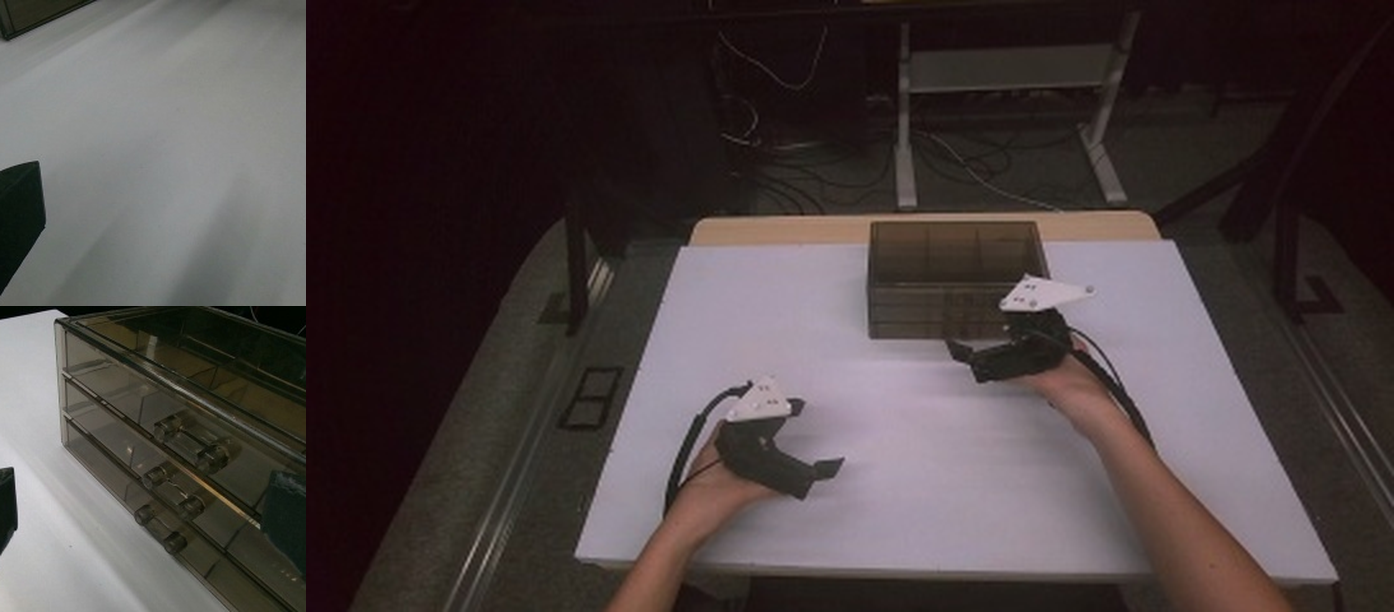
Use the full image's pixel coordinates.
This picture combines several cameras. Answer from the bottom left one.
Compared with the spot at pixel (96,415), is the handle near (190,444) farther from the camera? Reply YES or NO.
NO.
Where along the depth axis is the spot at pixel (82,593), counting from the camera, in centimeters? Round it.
The distance from the camera to the spot at pixel (82,593) is 15 centimetres.
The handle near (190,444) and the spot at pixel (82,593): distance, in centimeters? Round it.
The actual distance between the handle near (190,444) and the spot at pixel (82,593) is close to 10 centimetres.
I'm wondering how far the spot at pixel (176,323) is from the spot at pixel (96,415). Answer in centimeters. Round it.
Taking depth into account, the spot at pixel (96,415) and the spot at pixel (176,323) are 12 centimetres apart.
